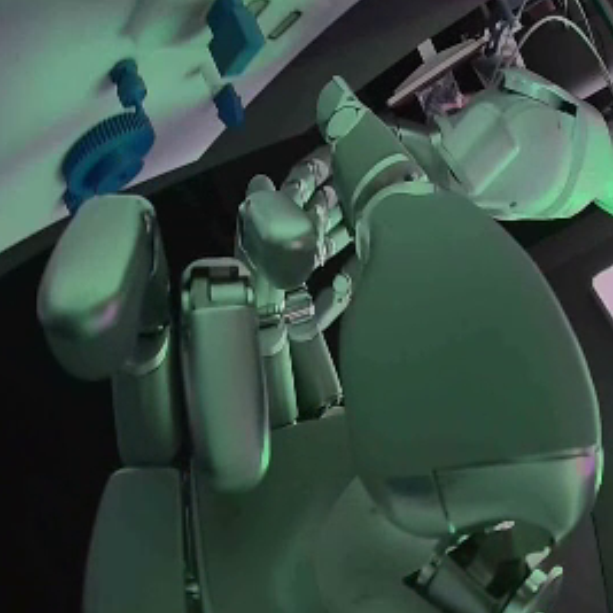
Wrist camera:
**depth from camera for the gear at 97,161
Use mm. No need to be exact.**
I'd say 147 mm.

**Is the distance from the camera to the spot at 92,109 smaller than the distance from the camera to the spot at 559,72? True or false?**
True

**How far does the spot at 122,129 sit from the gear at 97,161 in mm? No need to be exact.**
Approximately 22 mm.

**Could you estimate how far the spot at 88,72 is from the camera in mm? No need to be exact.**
That's 97 mm.

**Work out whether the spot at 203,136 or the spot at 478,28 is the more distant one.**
It's the spot at 478,28.

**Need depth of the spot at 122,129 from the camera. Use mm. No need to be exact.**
The spot at 122,129 sits about 143 mm away.

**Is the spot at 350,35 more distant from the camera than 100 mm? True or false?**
True

